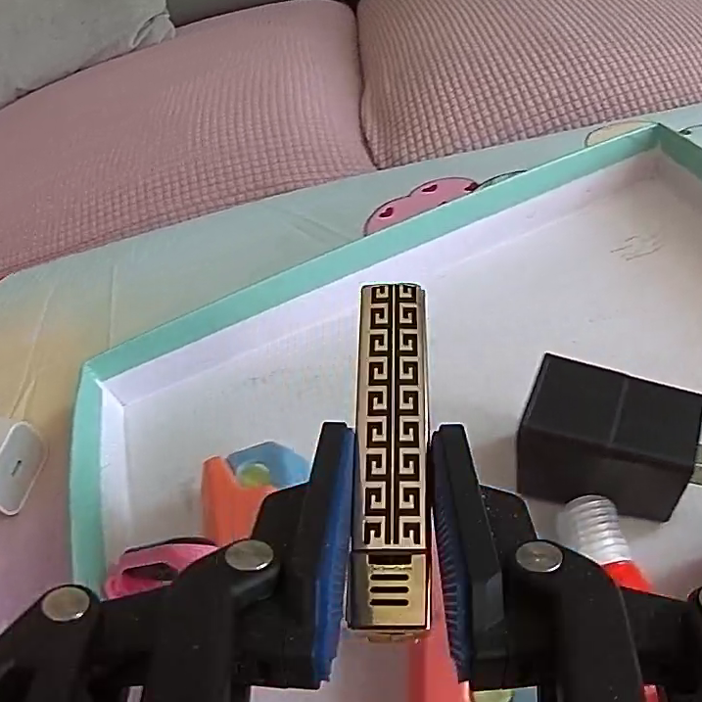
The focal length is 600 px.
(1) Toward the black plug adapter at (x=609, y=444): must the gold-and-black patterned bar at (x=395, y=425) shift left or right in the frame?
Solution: right
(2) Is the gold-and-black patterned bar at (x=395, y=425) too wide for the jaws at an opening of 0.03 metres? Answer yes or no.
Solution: no
